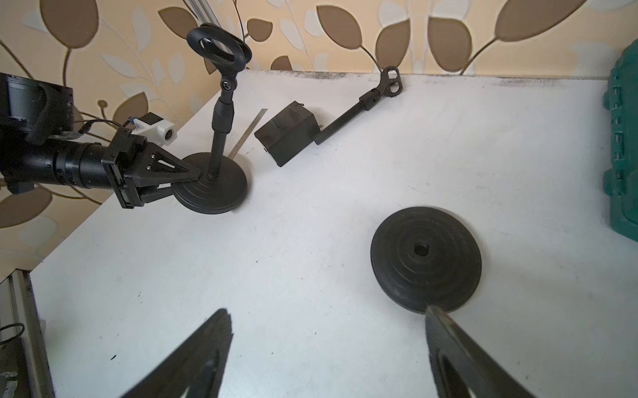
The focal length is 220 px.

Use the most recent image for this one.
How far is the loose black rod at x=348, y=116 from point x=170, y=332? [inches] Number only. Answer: 16
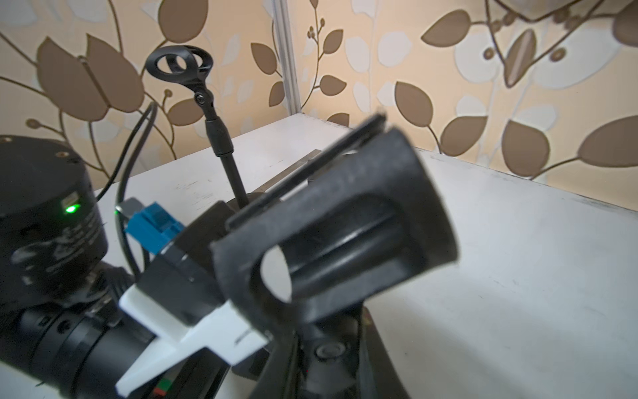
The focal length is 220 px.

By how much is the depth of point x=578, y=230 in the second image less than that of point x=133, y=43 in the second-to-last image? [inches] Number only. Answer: 10
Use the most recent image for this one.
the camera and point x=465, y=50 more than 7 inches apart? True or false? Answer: true
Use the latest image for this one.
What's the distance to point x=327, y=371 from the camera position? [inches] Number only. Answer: 3
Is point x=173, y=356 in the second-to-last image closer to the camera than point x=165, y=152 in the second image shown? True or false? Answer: true
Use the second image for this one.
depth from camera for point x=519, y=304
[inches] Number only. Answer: 9
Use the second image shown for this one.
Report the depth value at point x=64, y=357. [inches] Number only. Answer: 5
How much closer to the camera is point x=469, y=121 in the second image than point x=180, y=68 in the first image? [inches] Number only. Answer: 8
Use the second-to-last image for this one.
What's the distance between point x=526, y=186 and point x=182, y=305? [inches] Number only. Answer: 18
